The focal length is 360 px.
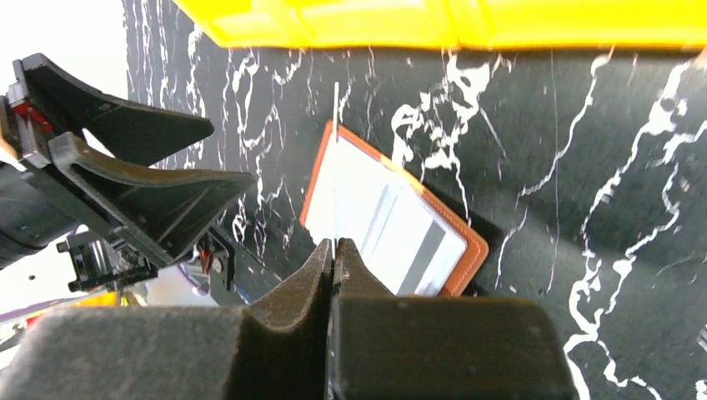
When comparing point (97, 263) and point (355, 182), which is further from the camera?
point (97, 263)

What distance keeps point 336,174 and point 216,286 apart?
12.36 inches

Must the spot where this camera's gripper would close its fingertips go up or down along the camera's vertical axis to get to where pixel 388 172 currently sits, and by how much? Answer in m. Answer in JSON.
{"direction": "up", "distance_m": 0.039}

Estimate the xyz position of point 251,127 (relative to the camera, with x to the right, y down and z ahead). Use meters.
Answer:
(-0.106, -0.079, 0.373)

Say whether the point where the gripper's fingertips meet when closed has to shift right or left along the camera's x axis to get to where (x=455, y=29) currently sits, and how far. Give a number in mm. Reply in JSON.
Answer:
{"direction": "right", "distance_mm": 56}

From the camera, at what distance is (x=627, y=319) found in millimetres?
177

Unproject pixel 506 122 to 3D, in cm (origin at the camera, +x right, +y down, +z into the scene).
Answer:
(8.4, -4.5, 19.9)

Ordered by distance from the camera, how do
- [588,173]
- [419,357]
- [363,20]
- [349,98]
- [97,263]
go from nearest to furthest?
[419,357], [588,173], [363,20], [349,98], [97,263]

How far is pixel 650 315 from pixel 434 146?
0.14m

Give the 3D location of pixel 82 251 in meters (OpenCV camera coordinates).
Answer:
(-0.307, 0.054, 0.404)

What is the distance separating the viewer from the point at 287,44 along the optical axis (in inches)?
10.49

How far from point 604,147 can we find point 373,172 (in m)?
0.14

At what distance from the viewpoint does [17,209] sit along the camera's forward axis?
0.20 meters

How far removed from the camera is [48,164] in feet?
0.60

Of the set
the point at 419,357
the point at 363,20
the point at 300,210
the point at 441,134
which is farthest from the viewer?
the point at 300,210

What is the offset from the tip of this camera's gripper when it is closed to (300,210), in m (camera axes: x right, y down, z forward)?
(-0.043, -0.011, 0.193)

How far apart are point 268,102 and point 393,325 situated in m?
0.34

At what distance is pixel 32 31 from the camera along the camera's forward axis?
527mm

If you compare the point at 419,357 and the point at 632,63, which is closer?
the point at 419,357

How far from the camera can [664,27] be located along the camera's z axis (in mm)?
133

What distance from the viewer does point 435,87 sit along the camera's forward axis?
0.736ft

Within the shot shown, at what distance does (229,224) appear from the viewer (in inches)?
17.63

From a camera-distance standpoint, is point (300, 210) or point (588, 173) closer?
point (588, 173)

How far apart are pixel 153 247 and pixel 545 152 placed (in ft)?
0.76

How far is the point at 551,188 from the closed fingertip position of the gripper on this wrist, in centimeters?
12.2

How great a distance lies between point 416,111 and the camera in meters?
0.24

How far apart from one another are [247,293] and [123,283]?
0.460 feet
